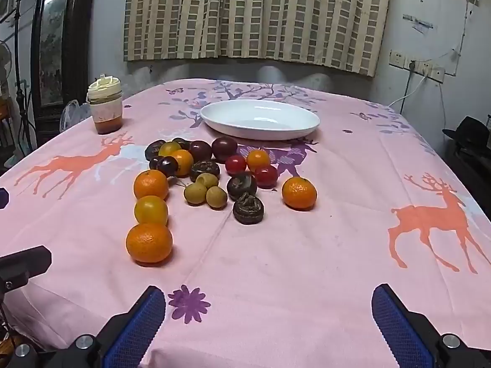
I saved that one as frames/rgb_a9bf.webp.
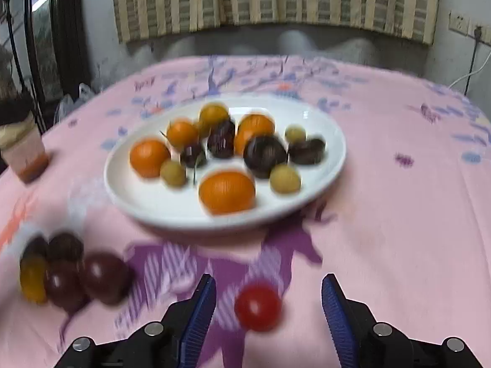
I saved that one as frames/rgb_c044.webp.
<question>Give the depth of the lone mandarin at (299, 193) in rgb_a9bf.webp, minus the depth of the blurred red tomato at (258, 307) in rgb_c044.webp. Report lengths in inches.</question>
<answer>6</answer>
